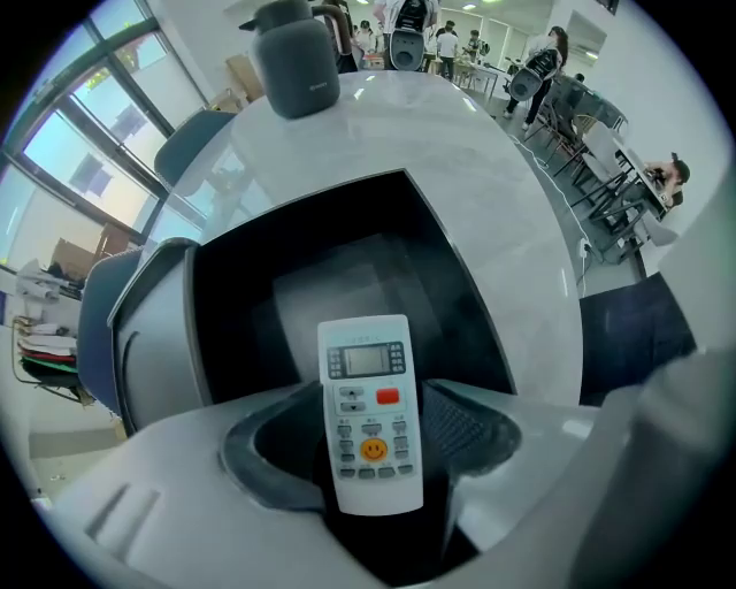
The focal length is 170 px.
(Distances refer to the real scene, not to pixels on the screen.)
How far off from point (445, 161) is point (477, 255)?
2.011 ft

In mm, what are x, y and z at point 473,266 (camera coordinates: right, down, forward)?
(405, -119, 625)

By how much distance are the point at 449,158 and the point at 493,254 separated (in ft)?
2.128

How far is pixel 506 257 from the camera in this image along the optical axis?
24.64 inches

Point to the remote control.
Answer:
[370, 408]

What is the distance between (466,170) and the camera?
0.767 m

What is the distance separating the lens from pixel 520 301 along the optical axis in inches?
22.60

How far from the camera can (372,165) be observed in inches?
30.52

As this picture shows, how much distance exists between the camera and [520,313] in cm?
56.3

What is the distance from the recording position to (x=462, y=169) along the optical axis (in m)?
0.769

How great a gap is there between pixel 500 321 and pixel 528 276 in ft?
0.868

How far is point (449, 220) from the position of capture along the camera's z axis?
2.235 ft

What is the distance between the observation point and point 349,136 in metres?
0.866

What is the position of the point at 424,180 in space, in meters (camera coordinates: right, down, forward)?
(0.267, -0.575, 0.743)
